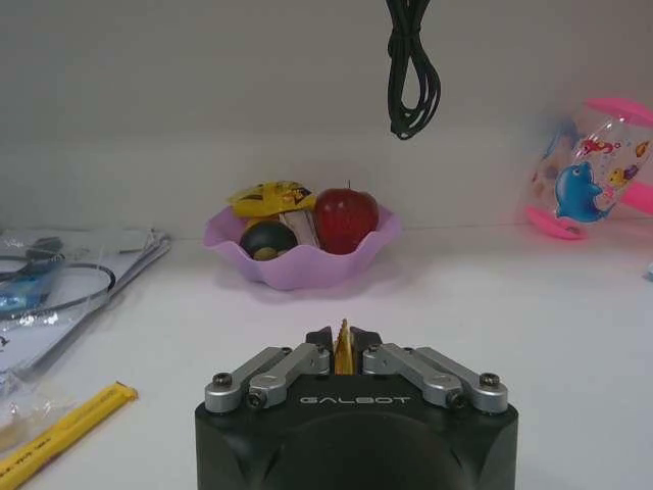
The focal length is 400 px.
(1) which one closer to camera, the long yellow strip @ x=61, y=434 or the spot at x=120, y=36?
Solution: The nearer one is the long yellow strip @ x=61, y=434.
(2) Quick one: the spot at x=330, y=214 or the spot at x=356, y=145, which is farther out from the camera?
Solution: The spot at x=356, y=145.
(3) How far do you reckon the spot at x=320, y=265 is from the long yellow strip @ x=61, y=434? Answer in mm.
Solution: Approximately 227 millimeters.
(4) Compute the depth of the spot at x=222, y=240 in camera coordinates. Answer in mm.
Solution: Depth: 449 millimeters.
